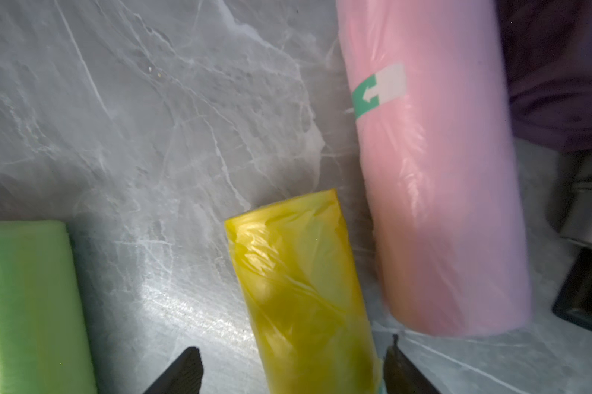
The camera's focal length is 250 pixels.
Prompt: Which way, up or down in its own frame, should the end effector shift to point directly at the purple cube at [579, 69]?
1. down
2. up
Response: 2. up

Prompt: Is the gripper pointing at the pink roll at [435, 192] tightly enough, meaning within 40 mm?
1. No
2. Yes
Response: 1. No

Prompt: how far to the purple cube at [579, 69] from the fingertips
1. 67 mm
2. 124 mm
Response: 2. 124 mm

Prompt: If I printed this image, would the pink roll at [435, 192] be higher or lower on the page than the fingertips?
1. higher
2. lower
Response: 1. higher

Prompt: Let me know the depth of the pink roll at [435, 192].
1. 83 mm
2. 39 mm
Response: 1. 83 mm

